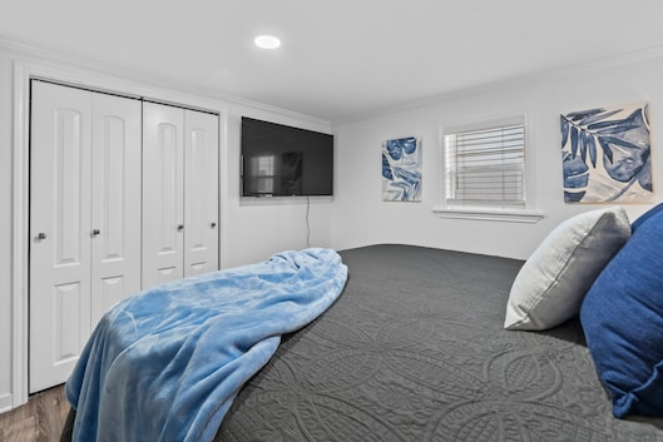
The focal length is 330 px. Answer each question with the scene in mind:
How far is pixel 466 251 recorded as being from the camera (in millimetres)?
3384

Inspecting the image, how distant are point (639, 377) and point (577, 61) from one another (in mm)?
2700

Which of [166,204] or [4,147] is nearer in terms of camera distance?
[4,147]

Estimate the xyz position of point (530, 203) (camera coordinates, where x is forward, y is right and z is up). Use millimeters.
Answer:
(2995, 1706, 159)

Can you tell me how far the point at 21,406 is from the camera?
84.8 inches

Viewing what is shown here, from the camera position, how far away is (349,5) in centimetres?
177

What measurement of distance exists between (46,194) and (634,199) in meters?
4.19

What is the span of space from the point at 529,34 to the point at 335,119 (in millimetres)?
2456

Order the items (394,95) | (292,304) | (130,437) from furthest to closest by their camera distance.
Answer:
(394,95) → (292,304) → (130,437)

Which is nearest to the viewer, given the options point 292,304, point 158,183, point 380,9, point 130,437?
point 130,437

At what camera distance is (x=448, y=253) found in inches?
115

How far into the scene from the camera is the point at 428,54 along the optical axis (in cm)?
243

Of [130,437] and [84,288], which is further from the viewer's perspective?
[84,288]

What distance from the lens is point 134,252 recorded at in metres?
2.68

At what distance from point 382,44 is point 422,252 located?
1.70 m

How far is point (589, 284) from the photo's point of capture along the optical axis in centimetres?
113

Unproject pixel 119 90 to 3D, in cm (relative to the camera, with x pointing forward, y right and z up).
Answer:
(251, -169, 104)

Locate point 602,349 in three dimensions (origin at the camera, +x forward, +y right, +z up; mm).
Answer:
(862, 646, -307)

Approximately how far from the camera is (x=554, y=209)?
2.88 m

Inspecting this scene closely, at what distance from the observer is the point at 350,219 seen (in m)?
4.36

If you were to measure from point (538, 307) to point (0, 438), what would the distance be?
284 centimetres

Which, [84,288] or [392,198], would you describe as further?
[392,198]

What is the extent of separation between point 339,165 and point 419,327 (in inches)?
134
